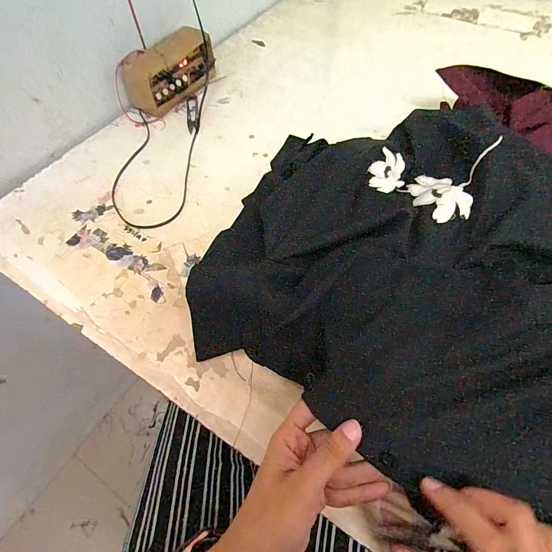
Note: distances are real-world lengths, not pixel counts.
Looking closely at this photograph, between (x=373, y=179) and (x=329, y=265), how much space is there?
112mm

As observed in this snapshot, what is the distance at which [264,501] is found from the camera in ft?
0.765

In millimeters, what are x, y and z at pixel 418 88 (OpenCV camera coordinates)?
(273, -361, 632)

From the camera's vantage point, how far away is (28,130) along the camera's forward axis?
0.537 m

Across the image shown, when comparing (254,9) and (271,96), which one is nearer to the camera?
(271,96)

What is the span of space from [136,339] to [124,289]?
2.94 inches

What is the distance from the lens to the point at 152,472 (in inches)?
17.98

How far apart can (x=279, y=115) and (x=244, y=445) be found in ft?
1.810

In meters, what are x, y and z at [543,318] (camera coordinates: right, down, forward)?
(0.276, 0.044, 0.339)

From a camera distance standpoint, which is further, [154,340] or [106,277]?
[106,277]

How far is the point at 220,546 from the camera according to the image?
0.769ft

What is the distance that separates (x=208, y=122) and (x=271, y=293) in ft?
1.297

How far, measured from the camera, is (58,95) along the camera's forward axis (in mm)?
543

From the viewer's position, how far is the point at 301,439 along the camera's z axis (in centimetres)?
26.2

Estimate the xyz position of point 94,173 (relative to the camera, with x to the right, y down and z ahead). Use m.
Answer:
(-0.304, -0.171, 0.552)

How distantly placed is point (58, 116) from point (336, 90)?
1.671ft

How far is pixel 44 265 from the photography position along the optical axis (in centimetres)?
46.6

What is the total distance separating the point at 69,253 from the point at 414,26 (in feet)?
2.958

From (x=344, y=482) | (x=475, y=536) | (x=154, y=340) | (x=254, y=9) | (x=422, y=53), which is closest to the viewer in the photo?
(x=475, y=536)

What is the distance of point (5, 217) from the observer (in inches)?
19.65

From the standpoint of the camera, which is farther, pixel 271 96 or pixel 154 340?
pixel 271 96

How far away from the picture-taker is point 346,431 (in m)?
0.248

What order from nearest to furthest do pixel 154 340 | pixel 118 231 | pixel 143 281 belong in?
pixel 154 340, pixel 143 281, pixel 118 231
